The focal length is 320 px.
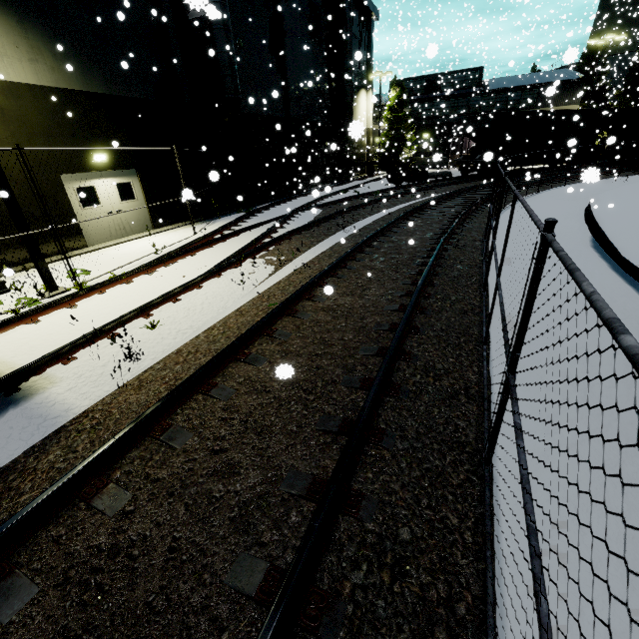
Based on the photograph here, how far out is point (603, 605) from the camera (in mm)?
1989

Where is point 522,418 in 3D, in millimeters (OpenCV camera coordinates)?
(2150, 1051, 3381)

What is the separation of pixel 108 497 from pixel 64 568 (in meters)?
0.50

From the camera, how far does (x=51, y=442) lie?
343 centimetres

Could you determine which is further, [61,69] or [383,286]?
[61,69]

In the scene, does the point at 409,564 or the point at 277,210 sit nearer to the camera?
the point at 409,564

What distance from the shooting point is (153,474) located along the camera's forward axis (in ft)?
9.51

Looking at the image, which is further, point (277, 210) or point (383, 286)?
point (277, 210)

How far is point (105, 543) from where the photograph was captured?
239 cm

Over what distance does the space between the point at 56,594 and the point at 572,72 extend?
179 feet

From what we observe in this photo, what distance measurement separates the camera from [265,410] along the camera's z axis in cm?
355

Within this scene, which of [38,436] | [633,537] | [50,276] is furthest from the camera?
[50,276]

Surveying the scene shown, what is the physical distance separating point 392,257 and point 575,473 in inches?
248

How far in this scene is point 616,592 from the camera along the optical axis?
6.70 ft

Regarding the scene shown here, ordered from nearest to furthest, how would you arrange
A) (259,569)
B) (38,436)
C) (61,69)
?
(259,569), (38,436), (61,69)

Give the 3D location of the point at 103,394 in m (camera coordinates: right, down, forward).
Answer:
(-2.75, 0.96, 4.06)

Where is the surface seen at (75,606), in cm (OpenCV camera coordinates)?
(-157, 185, 206)

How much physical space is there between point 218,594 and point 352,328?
3614 mm

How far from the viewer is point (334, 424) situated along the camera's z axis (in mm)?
3246

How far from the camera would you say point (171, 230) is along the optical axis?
14.5 m

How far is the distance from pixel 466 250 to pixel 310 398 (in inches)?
273

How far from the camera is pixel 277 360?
4.40 metres

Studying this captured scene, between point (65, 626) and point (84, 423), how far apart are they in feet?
6.95
